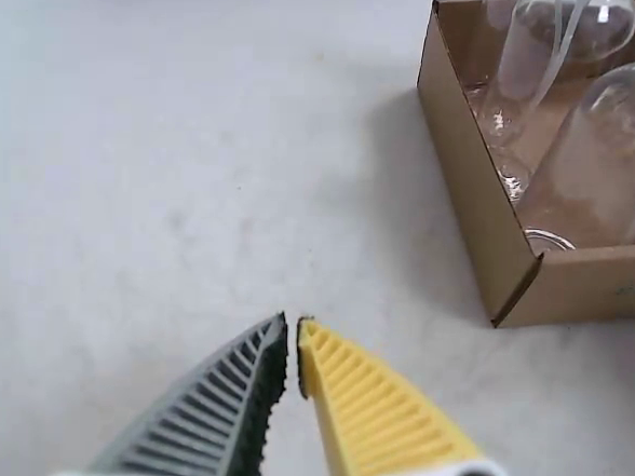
Operator: What's the distance from my viewpoint to the point at x=206, y=177 in centimeters? Digits only.
Robot: 24
Operator: What's the distance from my viewpoint to the point at x=490, y=126 in centimeters? Digits only.
Robot: 25
Operator: What's the distance from my viewpoint to the point at x=70, y=152 in centimeters? Digits only.
Robot: 25
